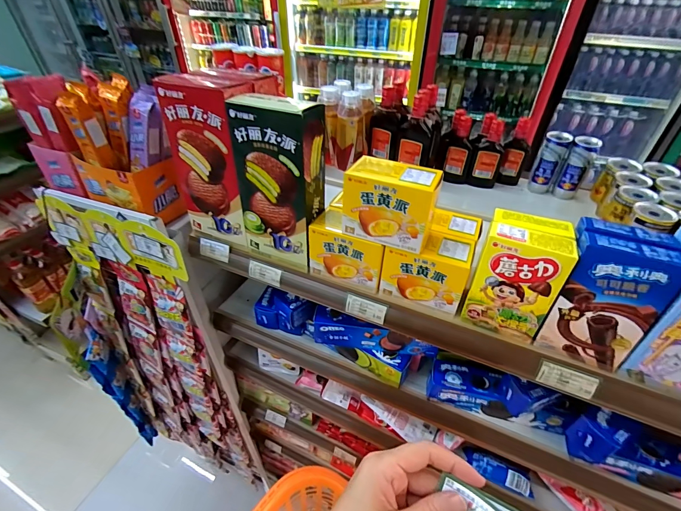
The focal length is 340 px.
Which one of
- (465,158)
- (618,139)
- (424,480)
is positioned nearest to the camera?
(424,480)

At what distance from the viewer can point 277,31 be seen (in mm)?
2119

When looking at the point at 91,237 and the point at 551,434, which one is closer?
the point at 551,434

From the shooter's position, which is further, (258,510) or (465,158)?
(465,158)

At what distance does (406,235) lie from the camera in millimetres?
407

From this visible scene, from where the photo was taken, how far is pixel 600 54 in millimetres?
1755

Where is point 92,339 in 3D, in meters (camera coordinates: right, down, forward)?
(-0.540, 0.184, 0.732)

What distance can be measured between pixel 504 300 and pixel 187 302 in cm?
51.5

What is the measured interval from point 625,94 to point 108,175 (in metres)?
2.418

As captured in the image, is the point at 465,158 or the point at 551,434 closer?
the point at 551,434

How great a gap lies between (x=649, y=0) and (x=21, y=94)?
2409mm

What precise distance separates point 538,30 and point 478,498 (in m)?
2.132

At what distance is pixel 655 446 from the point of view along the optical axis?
464mm

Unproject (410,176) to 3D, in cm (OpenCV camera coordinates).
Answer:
(8.1, -9.2, 39.0)

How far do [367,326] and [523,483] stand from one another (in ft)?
1.260

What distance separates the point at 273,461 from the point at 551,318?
1068 mm

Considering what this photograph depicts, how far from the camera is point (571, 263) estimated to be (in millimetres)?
343

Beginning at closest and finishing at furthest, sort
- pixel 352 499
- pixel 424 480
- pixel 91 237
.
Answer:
1. pixel 352 499
2. pixel 424 480
3. pixel 91 237

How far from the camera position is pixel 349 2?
6.169 ft

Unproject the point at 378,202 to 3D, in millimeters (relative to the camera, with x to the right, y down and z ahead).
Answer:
(45, -63, 399)

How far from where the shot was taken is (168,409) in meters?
0.817

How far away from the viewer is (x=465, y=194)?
2.915 ft

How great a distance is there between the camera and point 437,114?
798 mm
